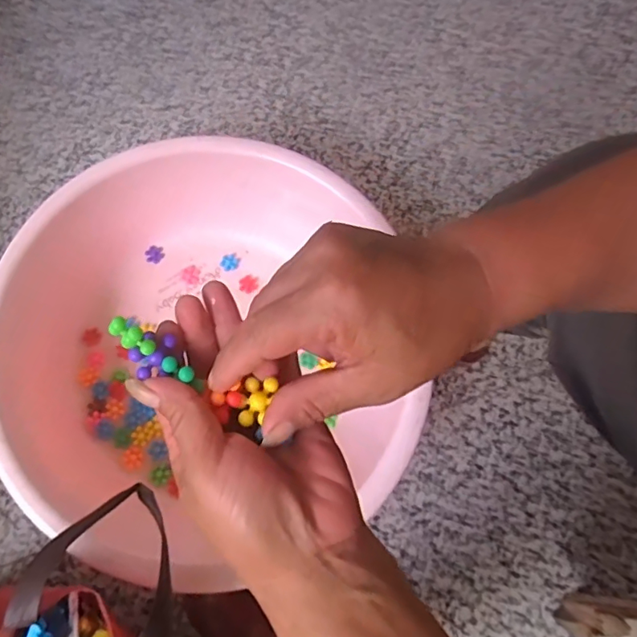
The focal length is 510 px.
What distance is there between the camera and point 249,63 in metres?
0.875

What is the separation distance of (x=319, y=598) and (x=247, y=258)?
573mm

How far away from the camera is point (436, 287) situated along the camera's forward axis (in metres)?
0.232

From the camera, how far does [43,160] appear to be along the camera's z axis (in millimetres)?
755

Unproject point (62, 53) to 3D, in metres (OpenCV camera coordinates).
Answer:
(-0.471, -0.489, 0.830)

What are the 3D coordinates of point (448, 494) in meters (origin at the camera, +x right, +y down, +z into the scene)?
(0.155, 0.218, 0.728)

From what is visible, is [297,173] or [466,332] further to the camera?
[297,173]

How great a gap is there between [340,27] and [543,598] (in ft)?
3.015

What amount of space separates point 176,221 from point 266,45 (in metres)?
0.417

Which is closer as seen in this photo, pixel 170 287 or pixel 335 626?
pixel 335 626

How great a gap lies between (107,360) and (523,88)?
82.7 centimetres

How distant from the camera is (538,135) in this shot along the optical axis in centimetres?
90.0

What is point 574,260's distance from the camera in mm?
250

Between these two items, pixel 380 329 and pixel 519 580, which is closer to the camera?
pixel 380 329

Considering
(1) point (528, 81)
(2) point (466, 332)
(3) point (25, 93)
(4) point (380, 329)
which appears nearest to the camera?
(4) point (380, 329)

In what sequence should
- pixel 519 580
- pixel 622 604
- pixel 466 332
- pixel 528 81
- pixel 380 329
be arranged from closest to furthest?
pixel 380 329, pixel 466 332, pixel 622 604, pixel 519 580, pixel 528 81

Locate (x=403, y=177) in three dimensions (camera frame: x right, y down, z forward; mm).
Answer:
(129, -231, 840)

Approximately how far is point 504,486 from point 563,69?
2.308 feet

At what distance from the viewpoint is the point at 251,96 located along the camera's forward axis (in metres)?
0.850

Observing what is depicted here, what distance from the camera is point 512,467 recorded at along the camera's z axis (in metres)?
0.751

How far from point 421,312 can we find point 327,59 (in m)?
0.814

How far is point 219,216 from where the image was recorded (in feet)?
2.303

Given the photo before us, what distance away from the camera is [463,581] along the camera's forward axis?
0.707 m
